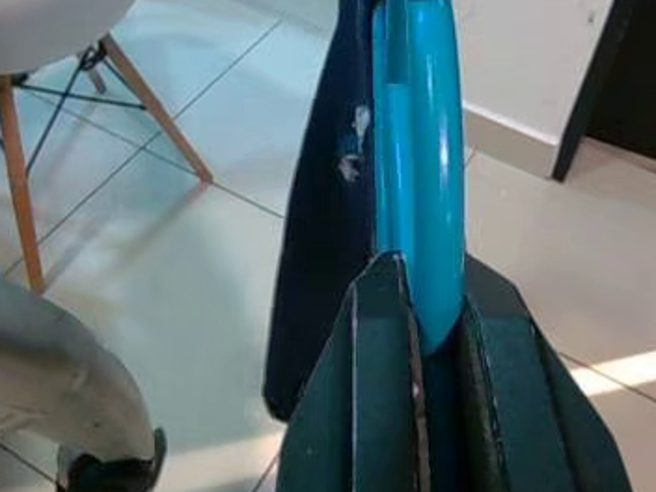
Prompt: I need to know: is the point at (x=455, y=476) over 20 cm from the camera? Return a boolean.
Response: false

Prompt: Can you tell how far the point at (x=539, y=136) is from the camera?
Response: 122.6 cm

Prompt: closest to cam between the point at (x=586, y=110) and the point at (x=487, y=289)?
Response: the point at (x=487, y=289)

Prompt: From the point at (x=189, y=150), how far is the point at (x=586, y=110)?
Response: 67.7 cm

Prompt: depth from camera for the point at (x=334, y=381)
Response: 7.7 cm

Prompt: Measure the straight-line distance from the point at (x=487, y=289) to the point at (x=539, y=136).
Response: 120.3 cm

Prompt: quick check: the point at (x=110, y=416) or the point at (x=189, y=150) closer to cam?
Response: the point at (x=110, y=416)

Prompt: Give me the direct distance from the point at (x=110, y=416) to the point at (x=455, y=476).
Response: 62.6 cm

